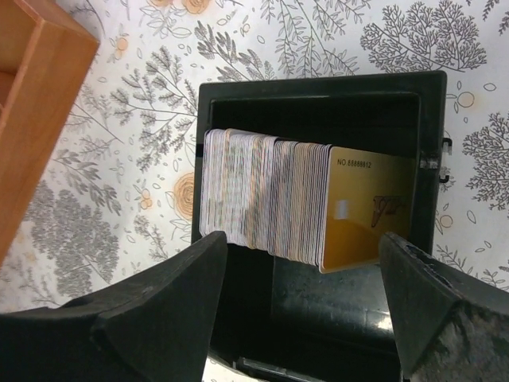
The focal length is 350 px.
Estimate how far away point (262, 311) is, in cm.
24.1
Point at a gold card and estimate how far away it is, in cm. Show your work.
Location: (370, 185)
Endpoints: (363, 264), (373, 153)
Apparent size = sqrt((373 - 363)^2 + (264 - 153)^2) = 111 px
True size ≈ 5.4 cm
Distance = focal length * true size / apparent size = 350 * 5.4 / 111 = 17.0 cm
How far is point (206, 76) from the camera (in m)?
0.271
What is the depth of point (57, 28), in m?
0.282
